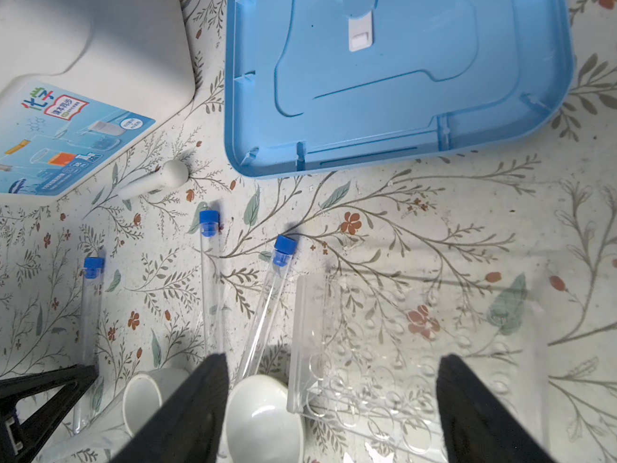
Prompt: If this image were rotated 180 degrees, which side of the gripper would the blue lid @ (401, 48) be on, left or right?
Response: Left.

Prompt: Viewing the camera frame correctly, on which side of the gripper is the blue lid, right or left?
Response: Right.

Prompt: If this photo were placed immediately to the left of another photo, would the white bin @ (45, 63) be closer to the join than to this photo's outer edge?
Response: No.

